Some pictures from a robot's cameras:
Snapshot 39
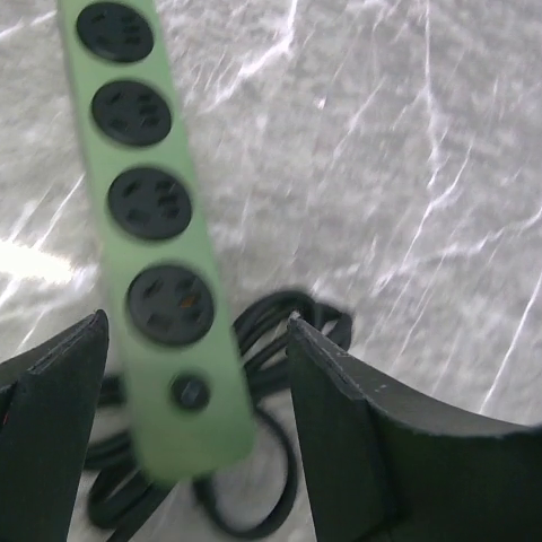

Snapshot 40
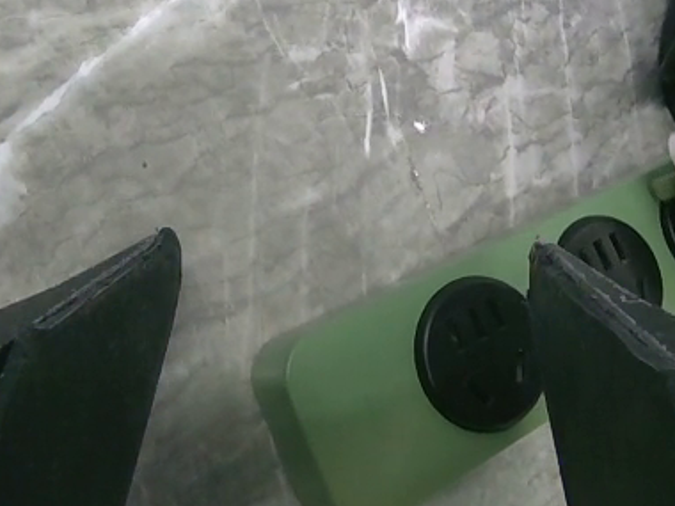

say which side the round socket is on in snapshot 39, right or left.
left
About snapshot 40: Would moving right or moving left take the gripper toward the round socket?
right
